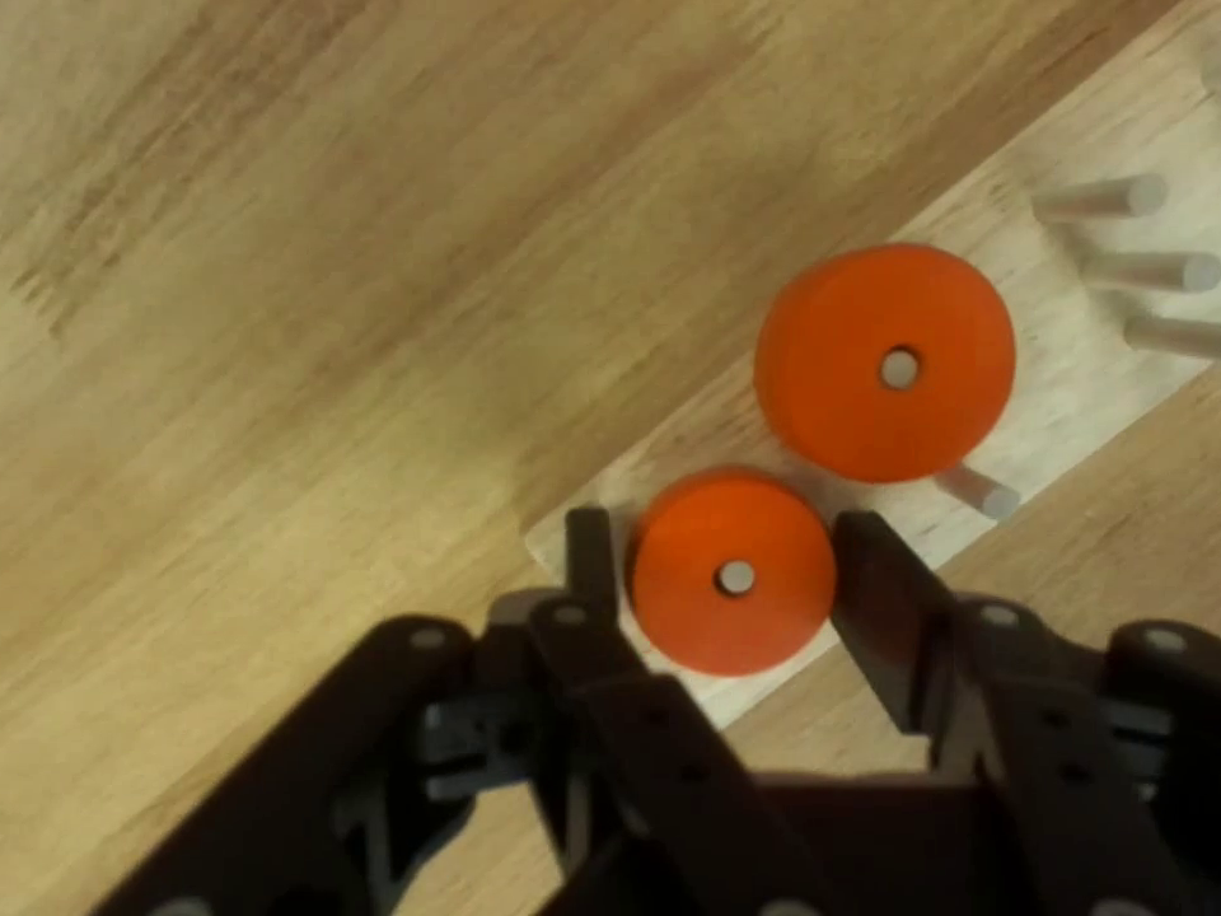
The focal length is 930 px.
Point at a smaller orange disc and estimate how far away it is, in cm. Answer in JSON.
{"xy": [731, 636], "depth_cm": 16.1}
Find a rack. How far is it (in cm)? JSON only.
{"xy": [1056, 383], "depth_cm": 17.2}
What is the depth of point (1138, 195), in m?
0.143
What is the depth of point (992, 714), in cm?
9.6
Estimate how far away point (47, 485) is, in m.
0.180
